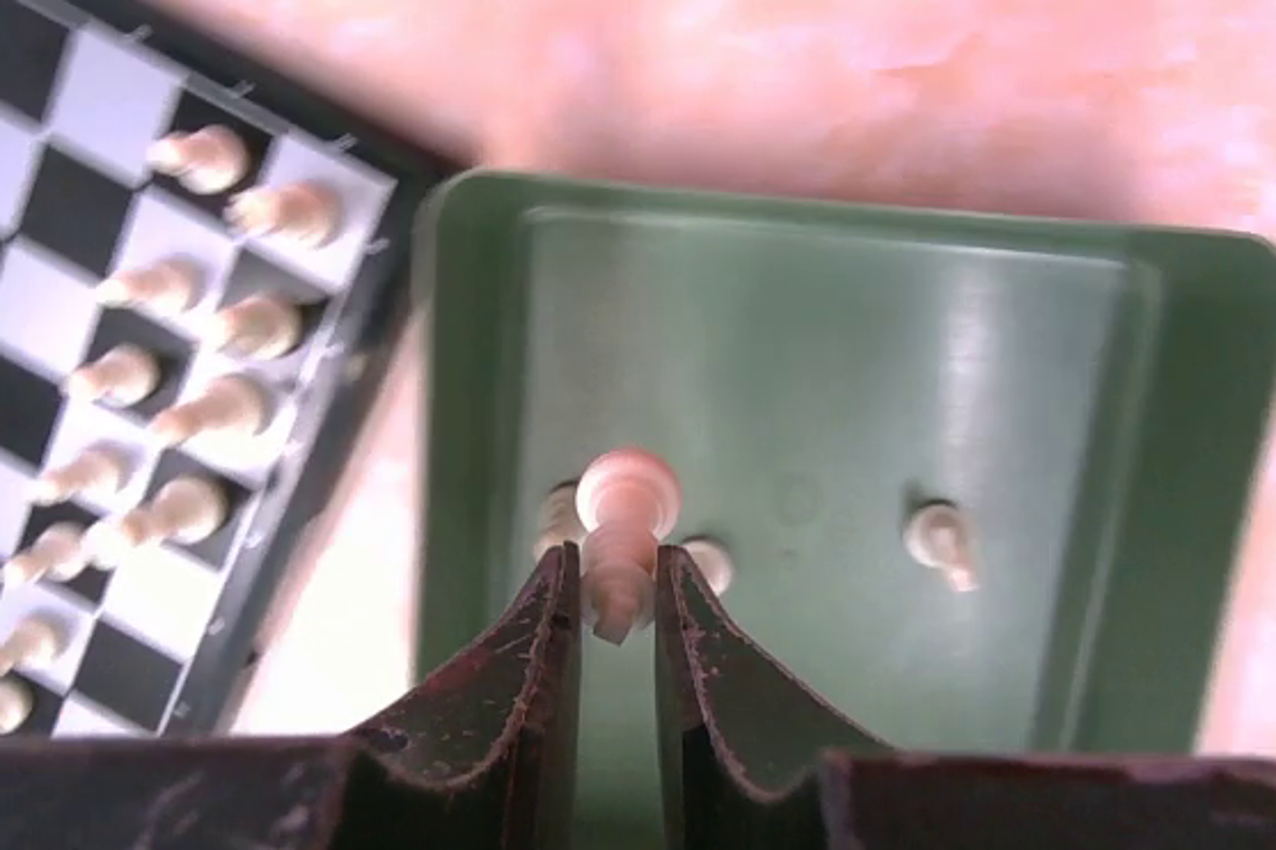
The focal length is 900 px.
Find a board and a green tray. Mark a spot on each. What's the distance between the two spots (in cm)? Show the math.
Board: at (46, 74), depth ≈ 24.3 cm
Green tray: at (832, 365), depth ≈ 24.7 cm
Gap in the image plane ≈ 23.0 cm
Depth gap = 24.7 - 24.3 = 0.4 cm
Straight-line distance = sqrt(gap in the image plane^2 + depth gap^2) = sqrt(23.0^2 + 0.4^2) = 23.0 cm
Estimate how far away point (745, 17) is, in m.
0.23
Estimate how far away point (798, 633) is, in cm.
26.3
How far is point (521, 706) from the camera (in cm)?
8.3
